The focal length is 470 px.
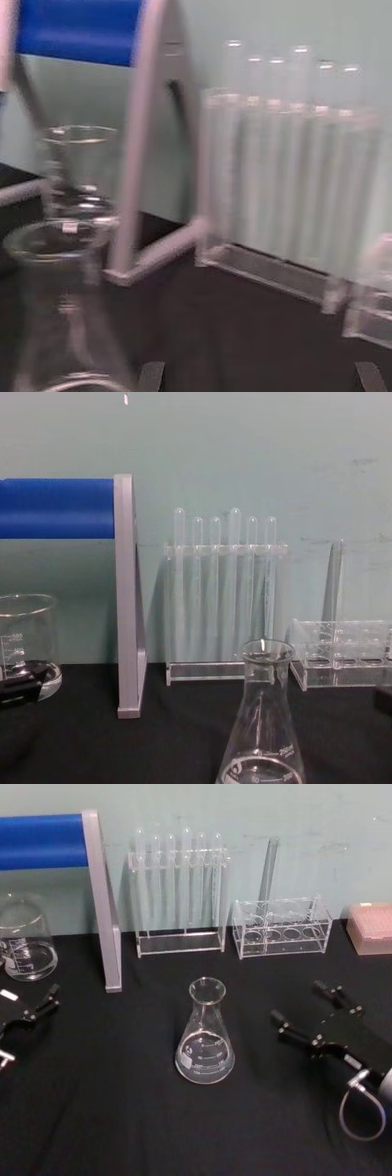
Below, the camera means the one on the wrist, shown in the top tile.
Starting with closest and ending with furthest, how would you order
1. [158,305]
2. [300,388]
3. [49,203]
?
1. [300,388]
2. [158,305]
3. [49,203]

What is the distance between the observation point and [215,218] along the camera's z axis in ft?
1.657

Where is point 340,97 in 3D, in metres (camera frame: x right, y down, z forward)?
(0.124, -0.084, 0.395)

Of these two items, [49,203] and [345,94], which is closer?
[345,94]

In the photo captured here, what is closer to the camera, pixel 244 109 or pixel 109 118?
pixel 244 109

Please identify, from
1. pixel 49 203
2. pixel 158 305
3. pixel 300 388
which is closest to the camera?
pixel 300 388

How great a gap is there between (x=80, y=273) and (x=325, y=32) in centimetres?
33.0

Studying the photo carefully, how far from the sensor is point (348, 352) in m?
0.367

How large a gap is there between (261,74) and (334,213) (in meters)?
0.157

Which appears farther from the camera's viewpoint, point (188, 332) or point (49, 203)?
point (49, 203)

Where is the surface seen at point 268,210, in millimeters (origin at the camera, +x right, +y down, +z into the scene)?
(81, 17, 513)

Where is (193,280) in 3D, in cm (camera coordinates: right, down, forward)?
(-0.2, 8.7, 47.4)

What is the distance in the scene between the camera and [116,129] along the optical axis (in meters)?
0.642

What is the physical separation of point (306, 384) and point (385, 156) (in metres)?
0.222

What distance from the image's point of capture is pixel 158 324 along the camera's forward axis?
0.405m

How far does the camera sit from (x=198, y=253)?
528 millimetres

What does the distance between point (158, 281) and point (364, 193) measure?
22.3 cm

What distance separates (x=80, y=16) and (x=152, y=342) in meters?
0.327

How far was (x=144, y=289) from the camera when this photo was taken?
1.497ft

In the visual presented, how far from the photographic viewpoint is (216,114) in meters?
0.457

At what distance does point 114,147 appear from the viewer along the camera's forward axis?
1.864 feet

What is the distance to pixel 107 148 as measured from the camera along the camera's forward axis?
55.4 cm

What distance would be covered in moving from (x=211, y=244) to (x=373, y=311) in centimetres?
18.7
